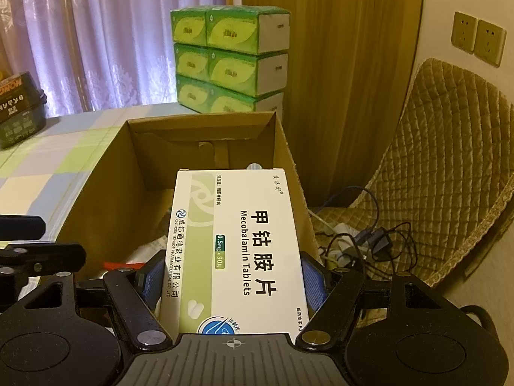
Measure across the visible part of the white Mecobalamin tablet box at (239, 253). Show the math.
Actual size: about 6.2 cm
Edge pixels: (166, 252), (299, 255)
Size in pixels = sqrt((299 - 166)^2 + (255 - 252)^2) = 133 px
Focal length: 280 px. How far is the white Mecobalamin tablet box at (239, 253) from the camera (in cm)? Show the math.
Depth = focal length * actual size / size in pixels = 280 * 6.2 / 133 = 13.1 cm
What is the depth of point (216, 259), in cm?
12.6
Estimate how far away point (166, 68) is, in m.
1.418
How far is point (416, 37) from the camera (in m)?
0.576
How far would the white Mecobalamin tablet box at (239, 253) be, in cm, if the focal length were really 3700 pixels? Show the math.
Depth = focal length * actual size / size in pixels = 3700 * 6.2 / 133 = 172.5 cm
